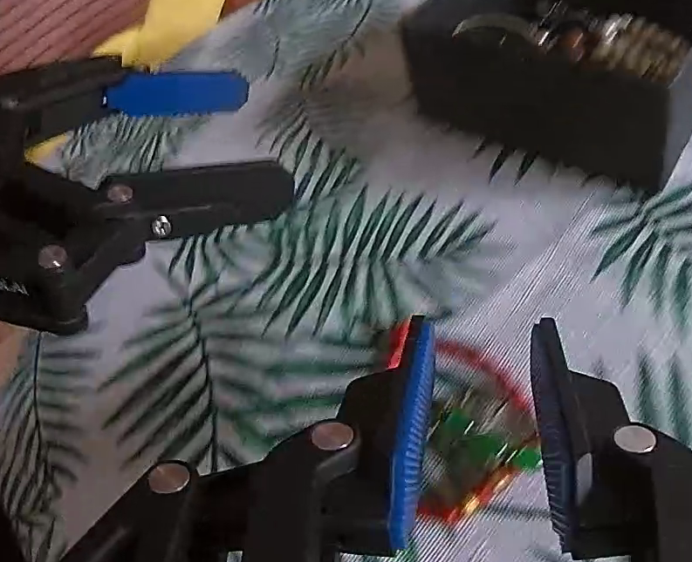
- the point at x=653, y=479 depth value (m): 0.063
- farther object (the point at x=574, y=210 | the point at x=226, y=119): point at x=226, y=119
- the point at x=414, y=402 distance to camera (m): 0.097
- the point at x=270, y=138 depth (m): 0.292
